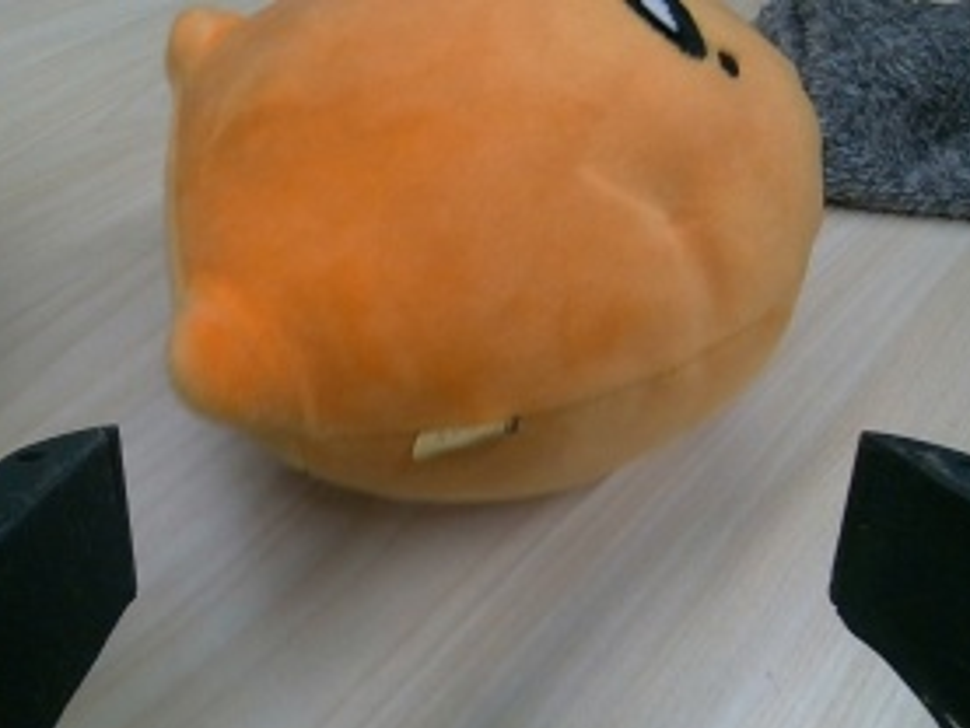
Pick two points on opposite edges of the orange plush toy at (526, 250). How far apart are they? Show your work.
True size ~ 12.2 cm
Opposite edges: (176, 250), (807, 250)
Size in pixels = 807 - 176 = 631 px
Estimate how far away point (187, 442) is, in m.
0.204
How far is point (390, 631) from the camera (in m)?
0.180
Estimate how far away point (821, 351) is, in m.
0.233
